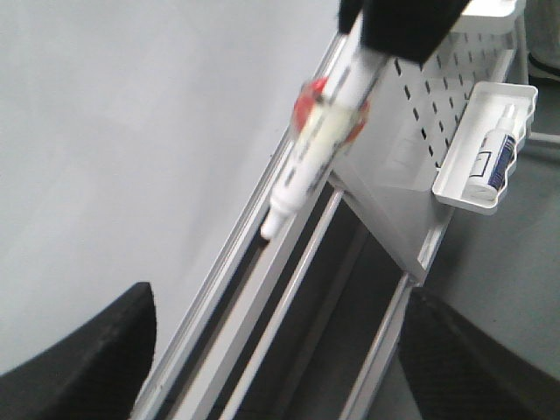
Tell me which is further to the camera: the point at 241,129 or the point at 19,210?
the point at 241,129

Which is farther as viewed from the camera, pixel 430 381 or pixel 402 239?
pixel 402 239

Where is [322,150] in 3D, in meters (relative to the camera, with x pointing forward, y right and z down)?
(0.148, 0.014, -0.014)

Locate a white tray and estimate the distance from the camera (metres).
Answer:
[486,149], 0.596 metres

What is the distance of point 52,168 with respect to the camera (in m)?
0.194

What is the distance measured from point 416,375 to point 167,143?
17.8cm

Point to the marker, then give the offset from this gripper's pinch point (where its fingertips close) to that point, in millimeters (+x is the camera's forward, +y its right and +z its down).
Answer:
(324,141), offset (30, 15, -50)

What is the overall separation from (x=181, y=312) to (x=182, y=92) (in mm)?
138

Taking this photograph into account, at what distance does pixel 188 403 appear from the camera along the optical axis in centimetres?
30.8

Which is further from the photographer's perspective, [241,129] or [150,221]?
[241,129]

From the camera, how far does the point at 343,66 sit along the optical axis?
13.4 centimetres

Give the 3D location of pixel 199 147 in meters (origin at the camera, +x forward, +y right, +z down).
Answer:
(0.255, -0.048, -0.027)

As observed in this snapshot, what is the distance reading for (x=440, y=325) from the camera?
93 millimetres

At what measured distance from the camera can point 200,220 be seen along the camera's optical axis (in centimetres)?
27.0

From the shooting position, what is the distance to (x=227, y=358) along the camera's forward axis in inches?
12.60

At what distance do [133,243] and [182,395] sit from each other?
130 millimetres

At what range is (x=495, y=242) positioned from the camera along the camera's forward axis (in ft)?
3.407

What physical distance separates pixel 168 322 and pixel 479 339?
21.9 cm

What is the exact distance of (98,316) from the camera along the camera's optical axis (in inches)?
3.57
